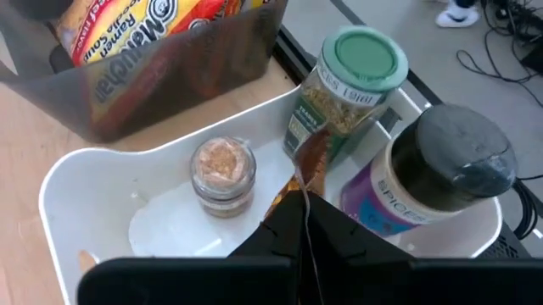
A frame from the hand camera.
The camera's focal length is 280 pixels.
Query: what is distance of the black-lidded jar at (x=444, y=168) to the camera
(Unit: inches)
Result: about 4.1 inches
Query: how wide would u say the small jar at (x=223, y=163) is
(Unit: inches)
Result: about 1.4 inches
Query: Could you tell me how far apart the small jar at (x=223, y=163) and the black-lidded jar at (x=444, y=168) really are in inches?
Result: about 4.2 inches
